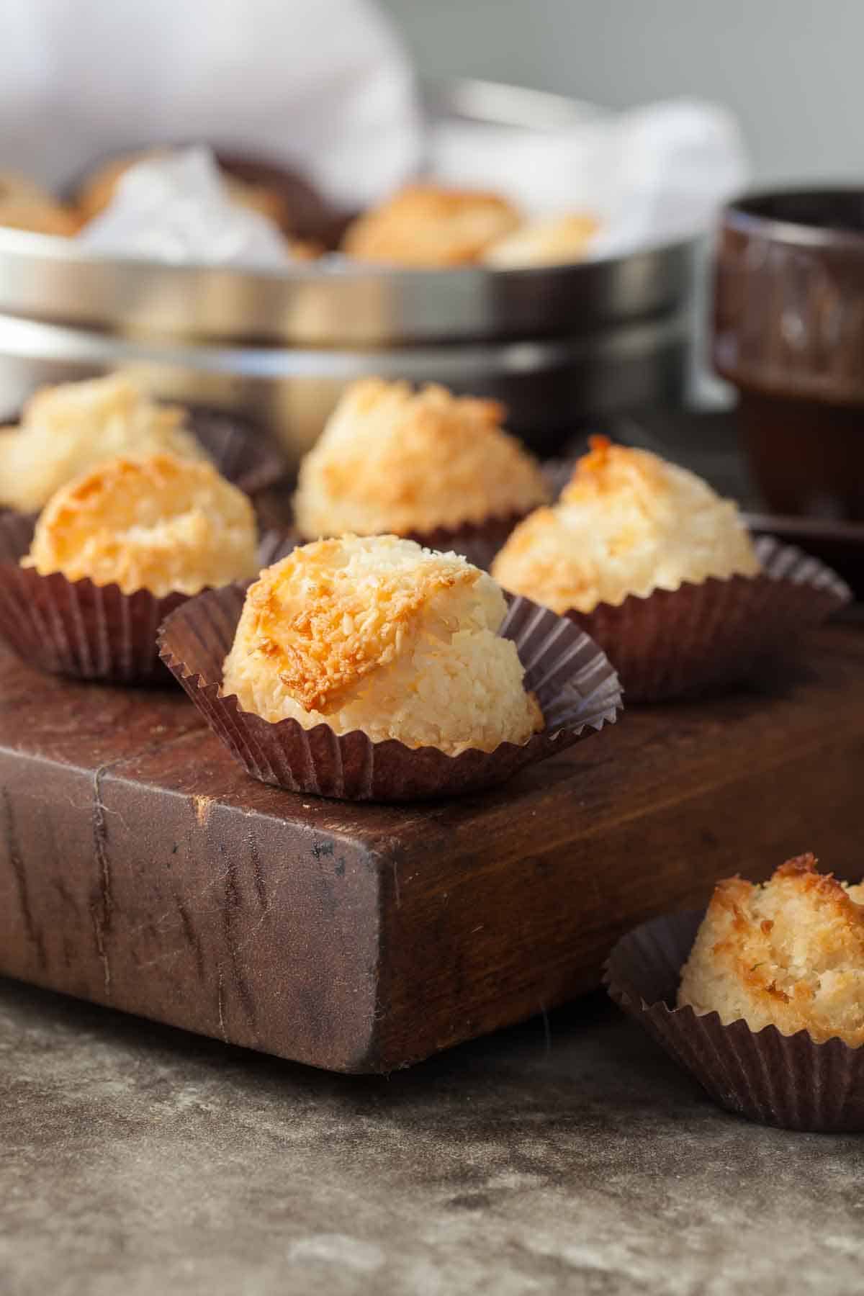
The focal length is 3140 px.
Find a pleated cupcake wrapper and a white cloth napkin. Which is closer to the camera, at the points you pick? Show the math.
Pleated cupcake wrapper: at (393, 761), depth ≈ 42.4 cm
White cloth napkin: at (609, 168), depth ≈ 72.6 cm
Depths: 42.4 < 72.6
Closer: pleated cupcake wrapper
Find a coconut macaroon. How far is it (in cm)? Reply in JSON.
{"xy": [382, 647], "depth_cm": 42.4}
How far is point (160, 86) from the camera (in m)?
0.72
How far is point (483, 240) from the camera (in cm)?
70.2
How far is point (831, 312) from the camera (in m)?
0.54
